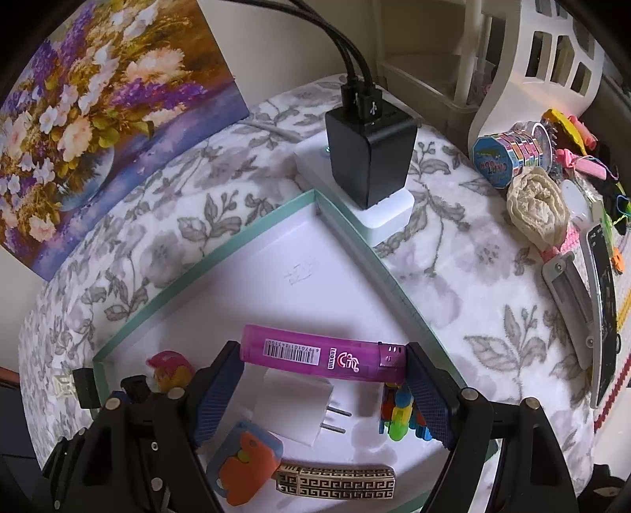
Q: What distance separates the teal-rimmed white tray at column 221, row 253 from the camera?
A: 17.7 centimeters
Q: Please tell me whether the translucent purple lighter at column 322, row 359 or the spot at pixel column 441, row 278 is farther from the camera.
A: The spot at pixel column 441, row 278
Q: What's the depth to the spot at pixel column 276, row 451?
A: 12.7 centimeters
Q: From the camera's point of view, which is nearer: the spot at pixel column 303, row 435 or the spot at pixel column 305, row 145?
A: The spot at pixel column 303, row 435
